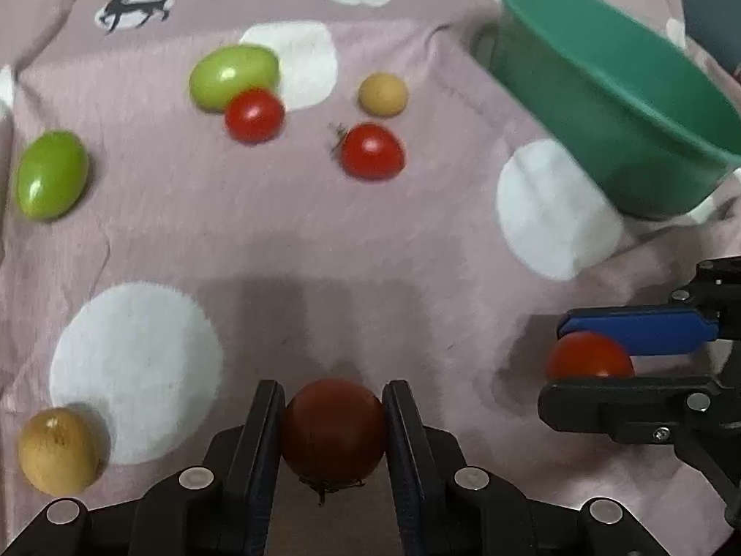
1. Estimate how far from the lens the dark red tomato near <580, 352> is. Answer in cm.
Close to 12.4 cm.
2. would the small red tomato near <255, 115> be more than 2 cm across
Yep
3. What depth would a depth sensor at the camera report for the small red tomato near <255, 115> in cm?
I'd say 21.0 cm.
